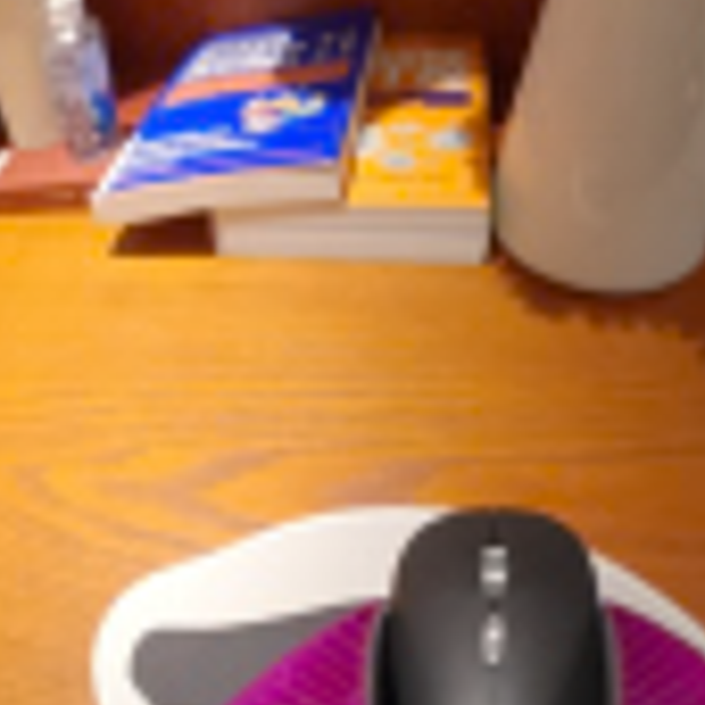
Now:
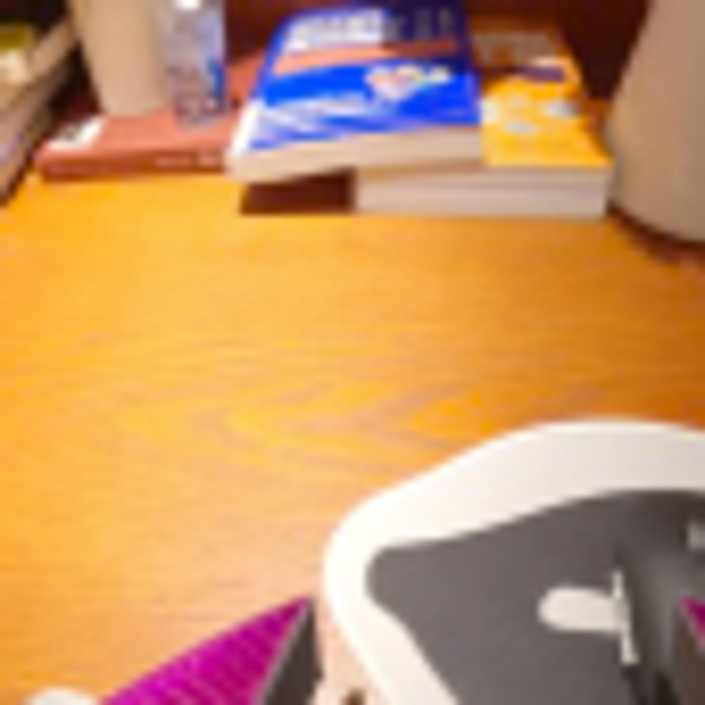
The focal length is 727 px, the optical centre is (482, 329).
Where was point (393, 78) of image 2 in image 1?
[266, 110]
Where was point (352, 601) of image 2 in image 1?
[114, 681]
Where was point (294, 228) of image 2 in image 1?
[157, 271]
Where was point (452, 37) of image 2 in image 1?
[348, 59]
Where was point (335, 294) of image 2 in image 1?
[177, 345]
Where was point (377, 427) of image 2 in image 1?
[182, 495]
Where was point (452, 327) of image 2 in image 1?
[284, 387]
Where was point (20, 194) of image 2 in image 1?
out of view
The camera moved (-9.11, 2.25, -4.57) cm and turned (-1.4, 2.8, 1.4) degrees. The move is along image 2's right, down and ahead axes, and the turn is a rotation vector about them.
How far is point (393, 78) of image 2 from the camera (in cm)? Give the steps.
In image 1: (266, 110)
Lens distortion: too large to triangulate
Depth by eye ≈ 43.3 cm
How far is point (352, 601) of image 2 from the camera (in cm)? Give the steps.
In image 1: (114, 681)
Lens distortion: too large to triangulate
Depth by eye ≈ 26.3 cm
